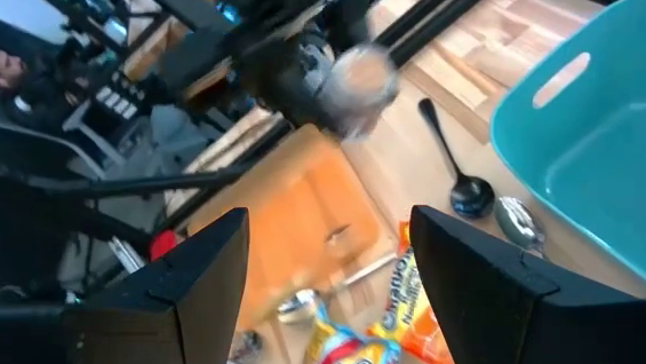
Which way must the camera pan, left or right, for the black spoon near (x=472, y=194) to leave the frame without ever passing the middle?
left

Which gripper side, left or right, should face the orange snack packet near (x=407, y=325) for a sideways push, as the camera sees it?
right

